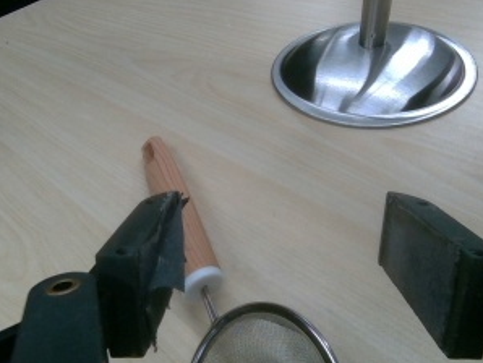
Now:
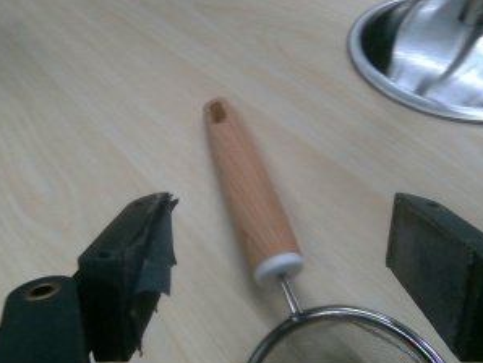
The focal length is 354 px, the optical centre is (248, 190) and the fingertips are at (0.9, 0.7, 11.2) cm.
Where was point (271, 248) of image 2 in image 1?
[197, 262]
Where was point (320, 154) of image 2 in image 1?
[252, 174]
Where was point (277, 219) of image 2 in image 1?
[201, 239]
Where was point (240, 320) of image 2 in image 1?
[175, 336]
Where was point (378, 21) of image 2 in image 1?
[296, 54]
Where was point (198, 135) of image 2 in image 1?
[142, 173]
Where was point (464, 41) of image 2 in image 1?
[370, 61]
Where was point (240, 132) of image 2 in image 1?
[174, 165]
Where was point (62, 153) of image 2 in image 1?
[13, 208]
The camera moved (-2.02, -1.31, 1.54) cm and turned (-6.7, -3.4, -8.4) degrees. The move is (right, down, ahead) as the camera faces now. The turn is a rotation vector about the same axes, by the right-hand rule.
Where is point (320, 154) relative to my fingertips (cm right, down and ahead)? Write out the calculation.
Match in image 1: (252, 174)
Lens distortion: small
Without the rotation = (252, 174) rotated by (6.7, 3.4, 8.4) degrees = (279, 134)
Shift in x = 279 - 320 = -41 px
Pixels from centre = 279 - 248 = 31 px
Depth = (focal length · move right - pixels from centre · move ahead) / shift = (354 · (-2.02) - 31 · 1.54) / (-41) = (-715.08 - 47.74) / (-41) = -762.82 / (-41) = 18.6 cm
Right of the camera = (x - centre x) · depth / focal length = (320 - 248) · 18.6 / 354 = 3.8 cm
Down from the camera = (y - centre y) · depth / focal length = (154 - 190) · 18.6 / 354 = -1.9 cm
Offset = (right, down, depth) - fingertips = (3.8, -1.9, 18.6) - (0.9, 0.7, 11.2) = (2.9, -2.6, 7.4) cm
Between the fingers? no
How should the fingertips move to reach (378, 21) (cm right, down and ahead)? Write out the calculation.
Match in image 1: (296, 54)
Lens distortion: small
Without the rotation = (296, 54) rotated by (6.7, 3.4, 8.4) degrees = (345, 13)
Shift in x = 345 - 378 = -33 px
Pixels from centre = 345 - 248 = 97 px
Depth = (focal length · move right - pixels from centre · move ahead) / shift = (354 · (-2.02) - 97 · 1.54) / (-33) = (-715.08 - 149.38) / (-33) = -864.46 / (-33) = 26.2 cm
Right of the camera = (x - centre x) · depth / focal length = (378 - 248) · 26.2 / 354 = 9.6 cm
Down from the camera = (y - centre y) · depth / focal length = (21 - 190) · 26.2 / 354 = -12.5 cm
Offset = (right, down, depth) - fingertips = (9.6, -12.5, 26.2) - (0.9, 0.7, 11.2) = (8.7, -13.2, 15.0) cm
Between the fingers? no
